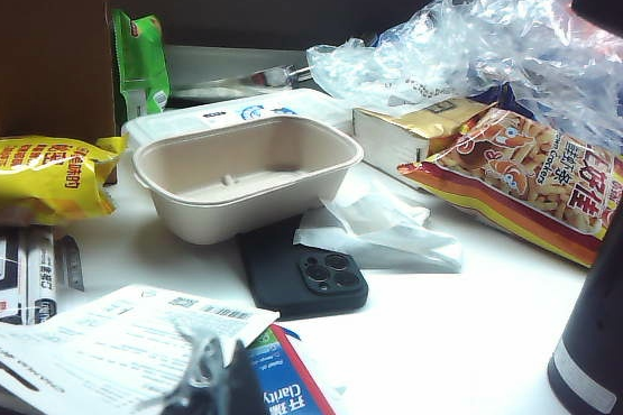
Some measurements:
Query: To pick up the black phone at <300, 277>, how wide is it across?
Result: Roughly 7.9 centimeters.
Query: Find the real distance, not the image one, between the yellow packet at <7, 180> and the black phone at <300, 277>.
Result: It's about 20.4 centimeters.
